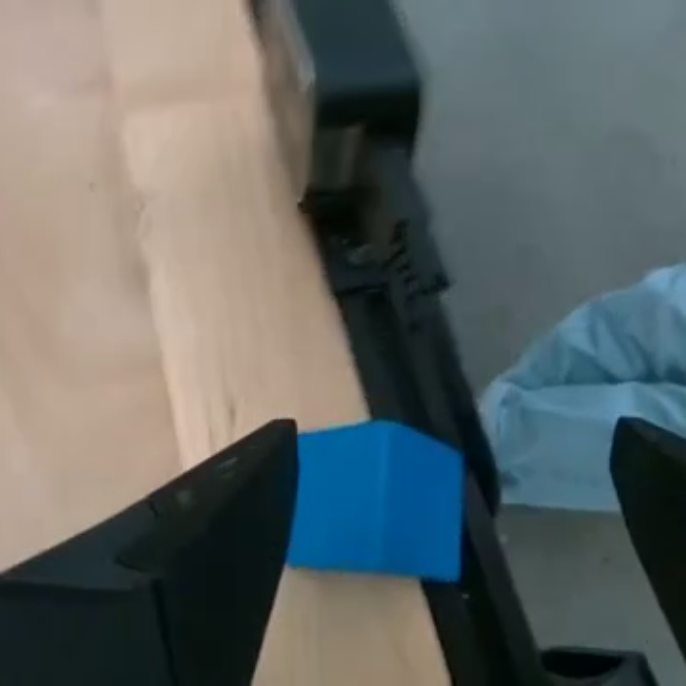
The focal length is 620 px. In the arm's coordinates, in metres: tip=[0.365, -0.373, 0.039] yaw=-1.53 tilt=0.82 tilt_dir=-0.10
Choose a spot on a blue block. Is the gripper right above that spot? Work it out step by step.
Blue block: at (380, 500)
Where the gripper would land: (426, 487)
Gap right in the image: about -0.011 m
Gap up in the image: about -0.004 m
Image right, in the arm's axes = (cos(yaw), sin(yaw)) = (cos(-1.53), sin(-1.53)) = (0.041, -0.999)
Image up, in the arm's axes = (-sin(yaw), cos(yaw)) = (0.999, 0.041)
Move = gap right * image right + gap up * image up = -0.011 * (0.041, -0.999) + (-0.004) * (0.999, 0.041) = (-0.004, 0.011) m
New position = tip + move = (0.365, -0.373) + (-0.004, 0.011) = (0.361, -0.362) m
Length of the move = sqrt((-0.004)^2 + 0.011^2) = 0.012 m
Lined up (within 0.02 m)? 0.012 < 0.02, so yes
